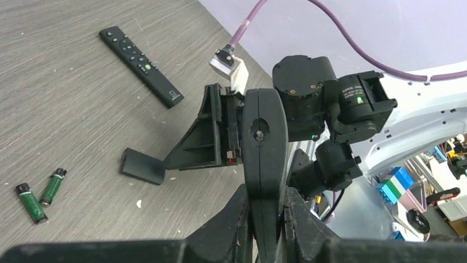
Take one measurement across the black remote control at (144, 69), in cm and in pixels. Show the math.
True span ≈ 15.3 cm
Edges: (106, 29), (177, 103)
Span in the image = √((177 − 106)² + (103 − 29)²) = 103 px
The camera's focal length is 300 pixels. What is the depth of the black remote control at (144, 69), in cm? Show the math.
Distance from the camera = focal length × true span / span in the image = 300 × 15.3 / 103 = 44.6 cm
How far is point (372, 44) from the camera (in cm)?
72.7
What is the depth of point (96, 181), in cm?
35.8
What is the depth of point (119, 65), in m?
0.464
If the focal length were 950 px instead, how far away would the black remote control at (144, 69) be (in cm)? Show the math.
Distance from the camera = focal length × true span / span in the image = 950 × 15.3 / 103 = 141.1 cm
